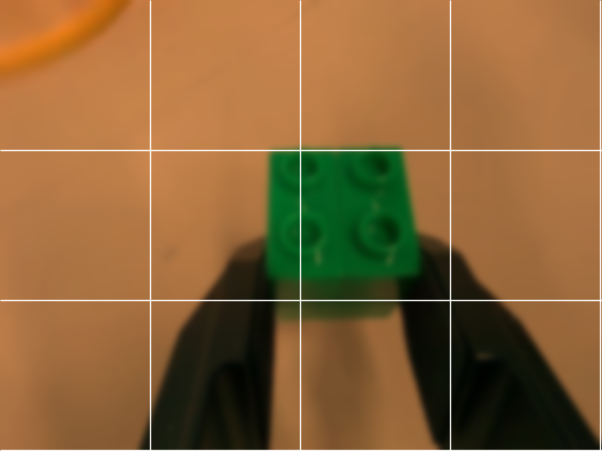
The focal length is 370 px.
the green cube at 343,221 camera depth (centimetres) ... 8.2
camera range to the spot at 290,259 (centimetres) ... 7.9
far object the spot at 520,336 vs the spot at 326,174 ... spot at 326,174
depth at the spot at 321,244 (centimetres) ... 7.7
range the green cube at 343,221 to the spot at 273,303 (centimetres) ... 2.5
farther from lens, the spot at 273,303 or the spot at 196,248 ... spot at 196,248
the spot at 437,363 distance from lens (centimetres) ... 6.8
